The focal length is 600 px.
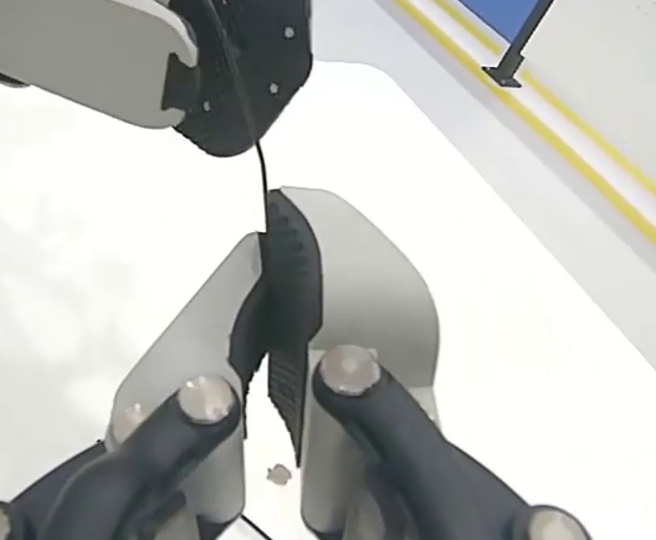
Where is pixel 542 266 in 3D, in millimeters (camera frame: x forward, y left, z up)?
(539, -184, 5)

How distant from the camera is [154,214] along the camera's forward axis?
1.318ft

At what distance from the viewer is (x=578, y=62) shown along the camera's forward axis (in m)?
1.299

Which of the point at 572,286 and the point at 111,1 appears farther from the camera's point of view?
the point at 572,286

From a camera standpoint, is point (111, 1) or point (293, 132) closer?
point (111, 1)

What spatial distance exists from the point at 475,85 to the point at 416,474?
160.0 cm

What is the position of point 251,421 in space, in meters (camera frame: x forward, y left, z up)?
(0.348, 0.042, -0.081)

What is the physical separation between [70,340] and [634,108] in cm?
124.8

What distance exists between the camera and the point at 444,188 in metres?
0.551

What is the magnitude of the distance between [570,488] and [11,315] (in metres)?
0.348

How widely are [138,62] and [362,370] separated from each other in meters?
0.069

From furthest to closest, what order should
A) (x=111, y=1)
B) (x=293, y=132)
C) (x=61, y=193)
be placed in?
(x=293, y=132) → (x=61, y=193) → (x=111, y=1)

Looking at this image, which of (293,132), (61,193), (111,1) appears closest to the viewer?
(111,1)

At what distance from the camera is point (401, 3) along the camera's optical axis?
1645 millimetres

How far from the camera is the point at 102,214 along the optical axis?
1.262ft

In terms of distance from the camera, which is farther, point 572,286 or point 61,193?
point 572,286

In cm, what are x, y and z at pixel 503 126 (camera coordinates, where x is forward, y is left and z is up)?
(153.4, -44.7, 36.7)

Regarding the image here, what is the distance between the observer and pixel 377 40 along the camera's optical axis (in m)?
1.577

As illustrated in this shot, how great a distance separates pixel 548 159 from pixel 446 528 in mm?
1509

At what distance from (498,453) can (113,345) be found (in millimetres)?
243

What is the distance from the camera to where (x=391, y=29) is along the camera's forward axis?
1649 mm

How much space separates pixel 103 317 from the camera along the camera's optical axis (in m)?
0.346

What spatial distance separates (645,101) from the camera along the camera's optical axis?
4.013 feet
